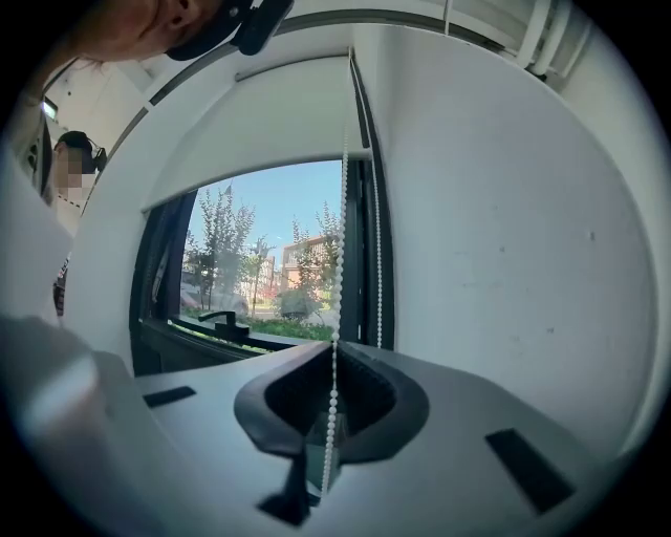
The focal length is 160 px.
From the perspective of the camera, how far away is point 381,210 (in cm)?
24.7

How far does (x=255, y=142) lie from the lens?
12.05 inches

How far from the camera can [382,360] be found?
0.075 metres

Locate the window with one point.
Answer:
(274, 253)

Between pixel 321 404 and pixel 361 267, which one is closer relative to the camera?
pixel 321 404

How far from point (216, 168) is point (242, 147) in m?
0.084

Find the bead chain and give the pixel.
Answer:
[340, 252]

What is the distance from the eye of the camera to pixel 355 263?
0.897 feet

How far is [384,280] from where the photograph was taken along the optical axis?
0.224 m

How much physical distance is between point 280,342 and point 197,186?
44.0 centimetres

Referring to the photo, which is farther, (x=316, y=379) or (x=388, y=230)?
(x=388, y=230)

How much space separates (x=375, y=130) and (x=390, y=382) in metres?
0.432

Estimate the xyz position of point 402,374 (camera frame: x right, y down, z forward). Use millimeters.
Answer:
(30, 50, 61)

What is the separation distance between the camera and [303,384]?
7.0 cm

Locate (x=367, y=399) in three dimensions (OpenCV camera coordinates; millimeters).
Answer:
(17, 70, 68)

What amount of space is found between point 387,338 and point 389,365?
0.499ft

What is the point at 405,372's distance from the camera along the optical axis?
0.062m

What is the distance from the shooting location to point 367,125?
11.64 inches

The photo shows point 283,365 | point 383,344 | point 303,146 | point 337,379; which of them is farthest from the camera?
point 303,146
